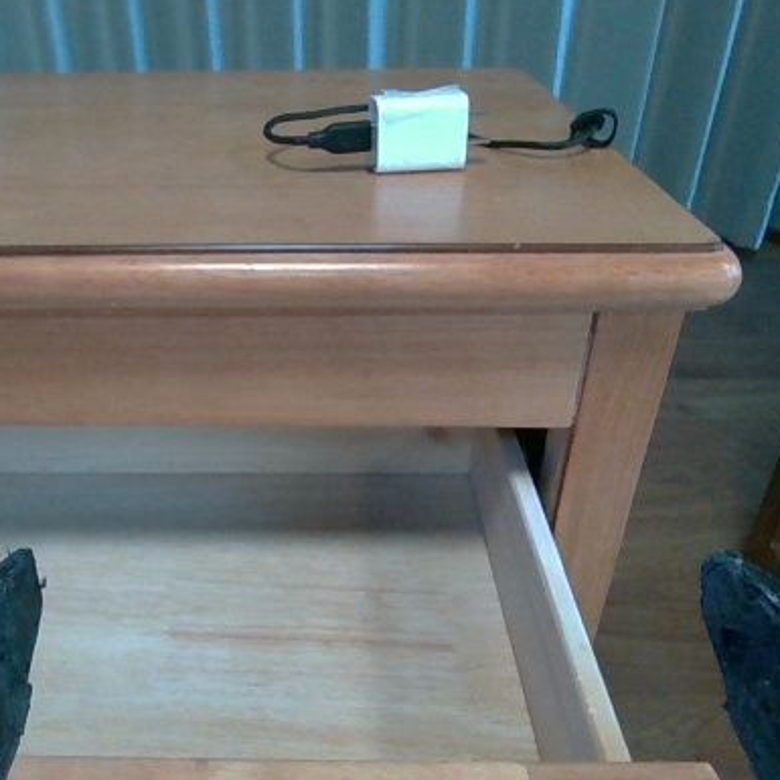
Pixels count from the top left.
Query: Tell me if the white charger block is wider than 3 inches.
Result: no
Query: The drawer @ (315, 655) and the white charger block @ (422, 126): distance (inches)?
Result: 10.5 inches
